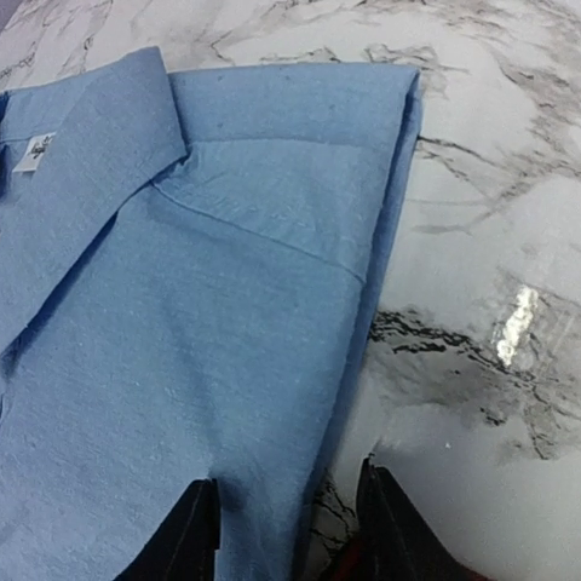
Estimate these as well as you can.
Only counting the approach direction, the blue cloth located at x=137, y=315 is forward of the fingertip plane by 0.05 m.
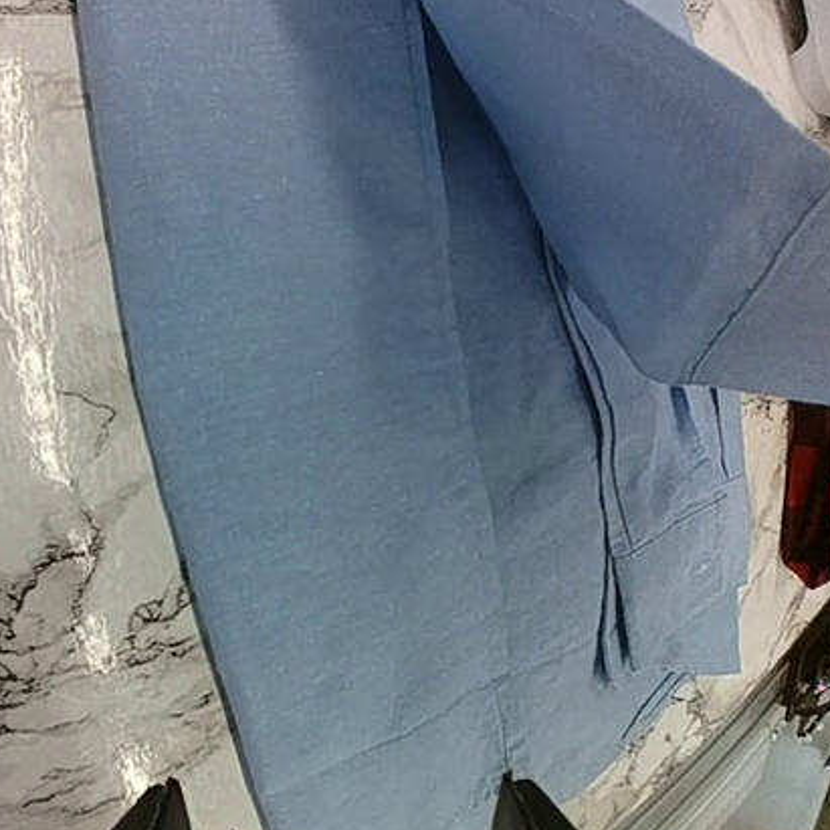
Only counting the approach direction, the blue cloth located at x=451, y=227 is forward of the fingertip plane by 0.13 m.
